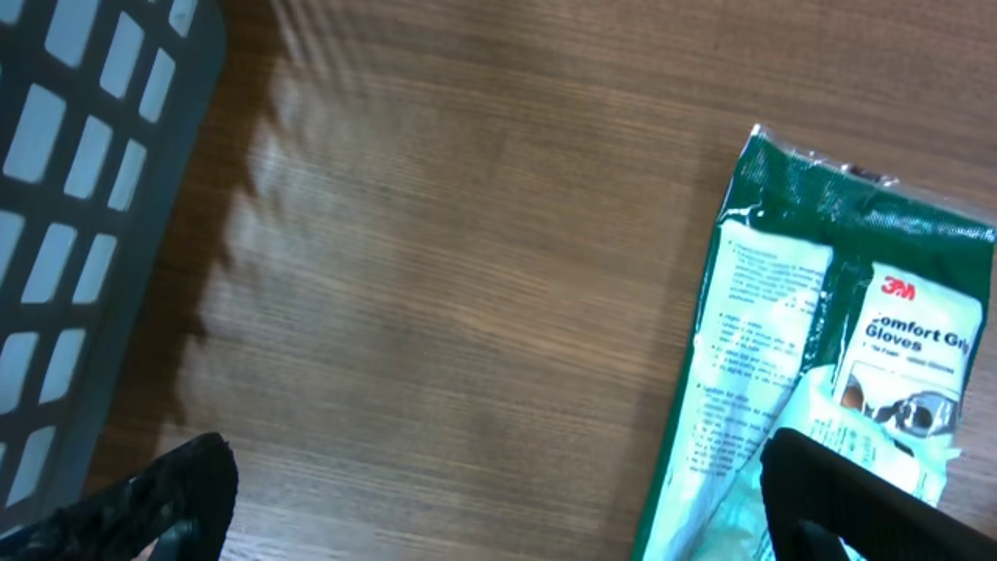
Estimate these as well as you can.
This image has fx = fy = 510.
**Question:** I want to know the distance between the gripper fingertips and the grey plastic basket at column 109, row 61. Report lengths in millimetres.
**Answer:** roughly 179 mm

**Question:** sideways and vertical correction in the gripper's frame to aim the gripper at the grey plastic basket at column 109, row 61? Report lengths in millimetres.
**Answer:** 127 mm to the left; 65 mm up

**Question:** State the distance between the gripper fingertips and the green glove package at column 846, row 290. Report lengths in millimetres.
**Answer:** roughly 215 mm

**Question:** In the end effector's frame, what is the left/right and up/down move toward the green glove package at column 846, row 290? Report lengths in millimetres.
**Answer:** 162 mm to the right; 34 mm down

